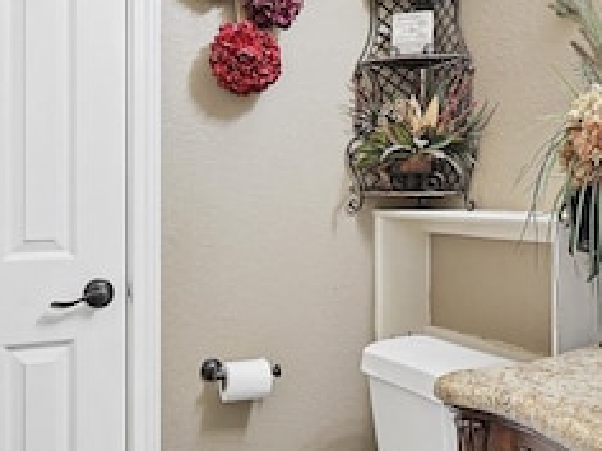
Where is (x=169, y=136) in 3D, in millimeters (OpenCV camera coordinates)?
(-308, -217, 1940)

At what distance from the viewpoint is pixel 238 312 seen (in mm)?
2026

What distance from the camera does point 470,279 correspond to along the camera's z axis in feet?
6.71

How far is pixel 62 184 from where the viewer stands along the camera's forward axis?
1.84 metres

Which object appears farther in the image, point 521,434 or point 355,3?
point 355,3

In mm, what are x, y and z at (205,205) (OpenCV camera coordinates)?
(-227, -53, 1982)

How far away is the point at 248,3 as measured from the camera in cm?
195

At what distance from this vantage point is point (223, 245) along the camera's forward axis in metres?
2.00

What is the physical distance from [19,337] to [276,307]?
61cm

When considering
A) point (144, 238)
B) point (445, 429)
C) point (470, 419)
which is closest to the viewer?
point (470, 419)

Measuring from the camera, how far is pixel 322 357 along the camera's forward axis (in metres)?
2.12

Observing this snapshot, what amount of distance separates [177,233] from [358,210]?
1.63ft

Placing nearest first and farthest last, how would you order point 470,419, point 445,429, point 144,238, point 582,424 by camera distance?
point 582,424 < point 470,419 < point 445,429 < point 144,238

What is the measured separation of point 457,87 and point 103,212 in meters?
0.93

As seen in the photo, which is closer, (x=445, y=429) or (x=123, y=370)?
(x=445, y=429)

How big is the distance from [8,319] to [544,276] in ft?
3.92

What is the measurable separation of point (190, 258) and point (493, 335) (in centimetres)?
78

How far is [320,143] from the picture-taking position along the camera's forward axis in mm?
2083

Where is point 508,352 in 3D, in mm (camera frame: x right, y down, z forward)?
(491, 297, 1823)

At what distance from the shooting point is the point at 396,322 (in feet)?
7.11

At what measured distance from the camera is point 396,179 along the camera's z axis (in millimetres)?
2038

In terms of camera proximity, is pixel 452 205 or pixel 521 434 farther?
pixel 452 205

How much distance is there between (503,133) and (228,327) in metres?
0.84
